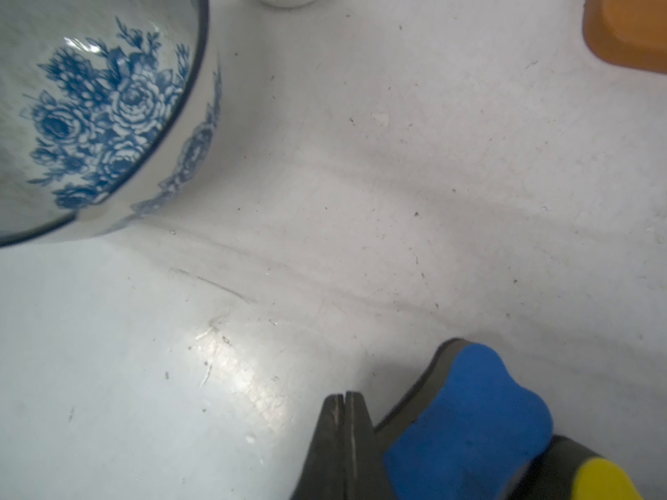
**Who's farther from the camera here, point x=269, y=246 or the blue eraser at x=470, y=415? Reply in plain English.**
Probably point x=269, y=246.

**How far from the camera would you say point x=658, y=203 is? Reply in plain English.**
Point x=658, y=203 sits about 11.6 cm away.

**How far off is the blue-patterned bowl at x=63, y=121 from whoever took this picture? Reply in plain English.**
Close to 12.9 cm.

